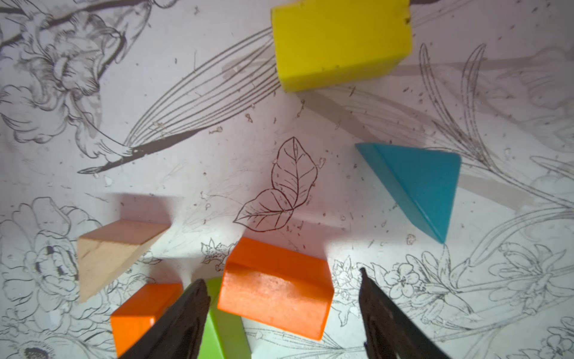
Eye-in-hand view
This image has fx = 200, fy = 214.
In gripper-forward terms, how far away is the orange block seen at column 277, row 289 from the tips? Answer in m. 0.008 meters
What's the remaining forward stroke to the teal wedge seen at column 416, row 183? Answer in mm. 21 millimeters
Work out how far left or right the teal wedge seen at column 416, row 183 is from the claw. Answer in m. 0.063 meters to the right
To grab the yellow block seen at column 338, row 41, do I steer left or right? right
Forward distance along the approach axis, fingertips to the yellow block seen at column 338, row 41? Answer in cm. 4.5 centimeters
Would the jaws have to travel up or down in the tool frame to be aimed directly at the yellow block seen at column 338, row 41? up
